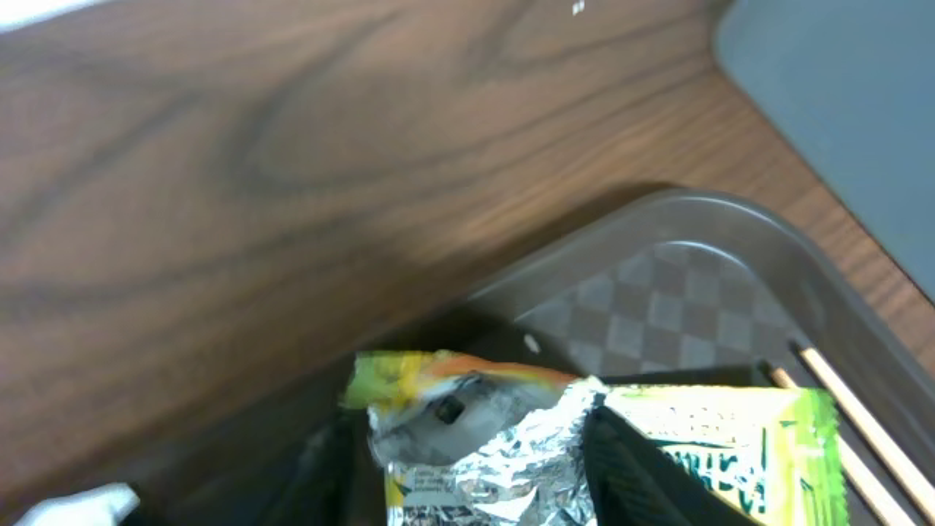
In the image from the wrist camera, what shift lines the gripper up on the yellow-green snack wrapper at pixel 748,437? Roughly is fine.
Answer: right 63 mm; down 10 mm
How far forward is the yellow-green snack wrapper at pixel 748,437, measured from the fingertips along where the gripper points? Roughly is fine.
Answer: 7 mm
